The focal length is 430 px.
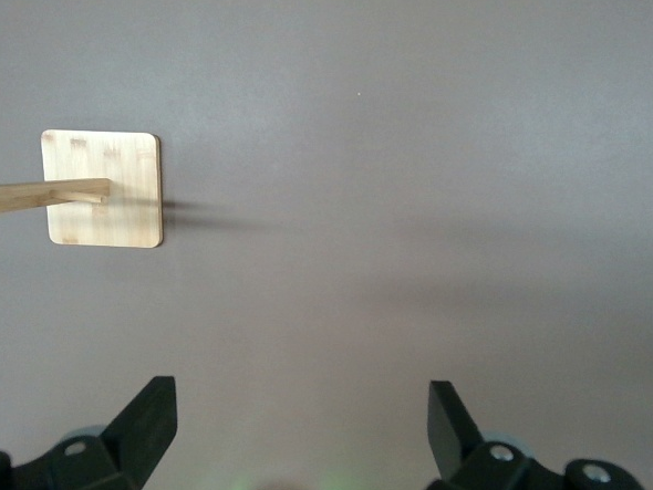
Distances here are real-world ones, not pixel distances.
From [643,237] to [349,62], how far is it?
1.601 feet

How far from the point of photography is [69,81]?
0.582 m

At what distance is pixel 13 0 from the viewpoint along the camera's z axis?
0.565m

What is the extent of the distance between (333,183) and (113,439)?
0.509m

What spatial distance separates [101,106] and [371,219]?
0.405m

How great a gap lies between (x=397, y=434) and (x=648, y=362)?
396mm

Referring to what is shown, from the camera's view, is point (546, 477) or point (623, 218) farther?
point (623, 218)

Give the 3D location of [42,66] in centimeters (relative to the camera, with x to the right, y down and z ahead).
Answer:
(-38.6, -24.3, 58.0)

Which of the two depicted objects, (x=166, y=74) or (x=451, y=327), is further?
(x=451, y=327)

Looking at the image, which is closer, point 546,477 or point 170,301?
point 546,477

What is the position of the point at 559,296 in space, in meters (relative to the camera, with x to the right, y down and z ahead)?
(0.344, 0.077, 0.627)

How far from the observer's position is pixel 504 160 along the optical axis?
0.592 metres

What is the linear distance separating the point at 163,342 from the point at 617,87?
0.739 meters

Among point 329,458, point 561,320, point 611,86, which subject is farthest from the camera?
point 329,458

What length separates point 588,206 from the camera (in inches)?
23.69

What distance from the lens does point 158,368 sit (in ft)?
2.160

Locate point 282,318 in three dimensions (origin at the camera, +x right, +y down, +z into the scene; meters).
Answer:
(-0.065, 0.108, 0.639)

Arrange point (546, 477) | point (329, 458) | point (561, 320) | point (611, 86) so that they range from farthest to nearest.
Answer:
point (329, 458)
point (561, 320)
point (611, 86)
point (546, 477)

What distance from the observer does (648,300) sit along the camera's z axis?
2.054 ft

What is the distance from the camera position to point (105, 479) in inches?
3.67

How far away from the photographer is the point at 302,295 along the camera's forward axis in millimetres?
633

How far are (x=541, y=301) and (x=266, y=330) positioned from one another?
411 mm

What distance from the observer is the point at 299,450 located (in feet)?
2.231
